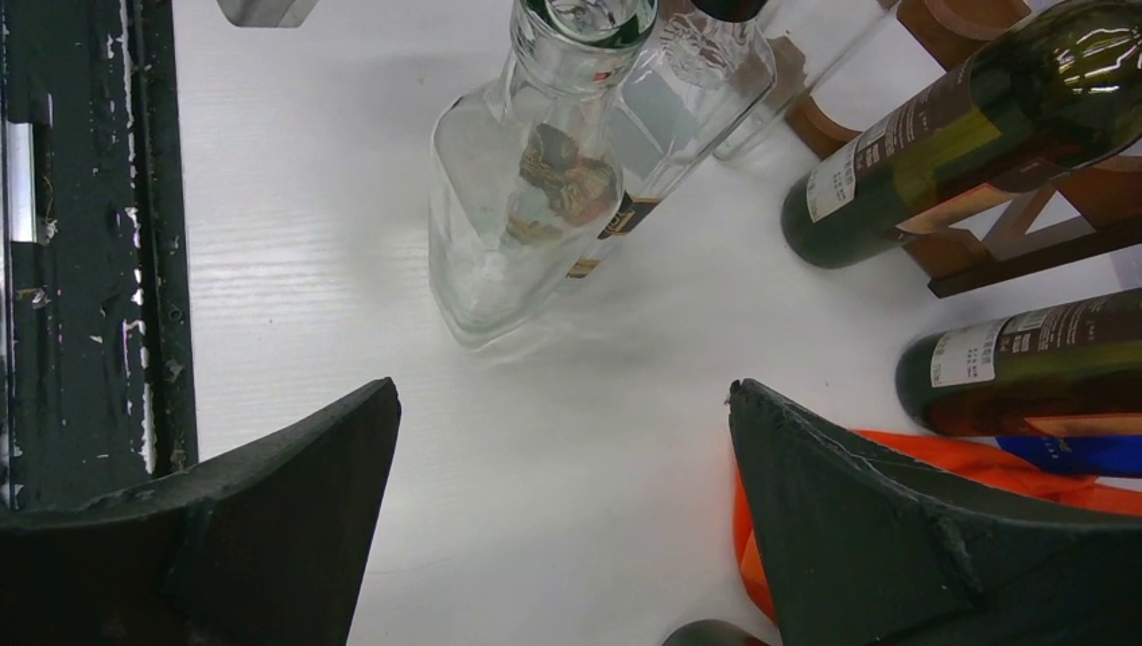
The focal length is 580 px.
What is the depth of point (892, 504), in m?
0.075
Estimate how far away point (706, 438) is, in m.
0.378
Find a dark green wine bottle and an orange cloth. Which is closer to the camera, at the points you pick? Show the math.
Dark green wine bottle: at (1029, 115), depth ≈ 25.5 cm
Orange cloth: at (972, 460), depth ≈ 39.3 cm
Depths: 25.5 < 39.3
Closer: dark green wine bottle
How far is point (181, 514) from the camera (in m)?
0.067
